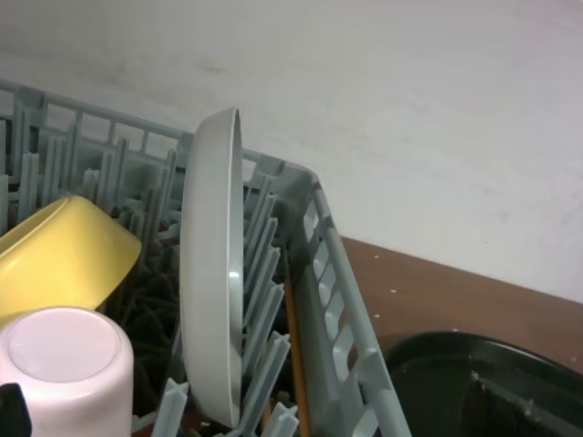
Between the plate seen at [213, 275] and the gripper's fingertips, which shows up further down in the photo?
the gripper's fingertips
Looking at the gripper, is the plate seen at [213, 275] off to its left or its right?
left
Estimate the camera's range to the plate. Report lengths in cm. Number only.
20
